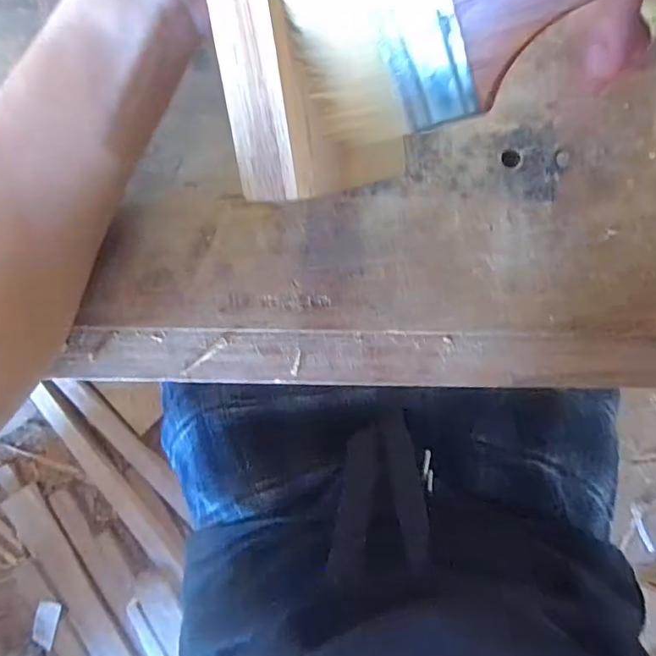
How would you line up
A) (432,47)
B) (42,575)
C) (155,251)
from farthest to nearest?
1. (42,575)
2. (155,251)
3. (432,47)

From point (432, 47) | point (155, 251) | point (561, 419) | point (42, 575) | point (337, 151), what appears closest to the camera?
point (432, 47)

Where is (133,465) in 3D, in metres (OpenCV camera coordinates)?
(-0.449, 0.307, 1.179)

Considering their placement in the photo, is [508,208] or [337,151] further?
[508,208]

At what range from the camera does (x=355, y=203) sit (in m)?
0.260

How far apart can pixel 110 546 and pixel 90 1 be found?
1.268 m

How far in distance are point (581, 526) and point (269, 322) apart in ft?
1.124

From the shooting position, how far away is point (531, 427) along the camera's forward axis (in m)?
0.474

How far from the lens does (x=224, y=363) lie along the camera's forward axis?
284 mm

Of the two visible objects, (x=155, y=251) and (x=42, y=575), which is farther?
(x=42, y=575)

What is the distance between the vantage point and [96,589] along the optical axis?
3.949 ft

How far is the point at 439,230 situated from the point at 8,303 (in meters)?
0.209

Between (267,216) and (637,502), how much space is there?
130.5 centimetres

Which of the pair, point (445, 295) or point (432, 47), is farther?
point (445, 295)

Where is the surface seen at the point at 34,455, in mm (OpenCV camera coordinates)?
(-687, 291, 1179)

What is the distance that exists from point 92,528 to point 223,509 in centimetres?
94.1

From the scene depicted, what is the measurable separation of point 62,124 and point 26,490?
1230 mm

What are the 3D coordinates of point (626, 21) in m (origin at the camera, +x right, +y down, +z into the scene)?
(0.090, -0.093, 0.145)

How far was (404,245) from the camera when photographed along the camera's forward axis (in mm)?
263

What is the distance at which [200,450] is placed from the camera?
0.451 m

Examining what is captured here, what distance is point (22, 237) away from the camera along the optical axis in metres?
0.203

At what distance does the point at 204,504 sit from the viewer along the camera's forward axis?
17.58 inches

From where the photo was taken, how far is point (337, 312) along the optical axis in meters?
0.266
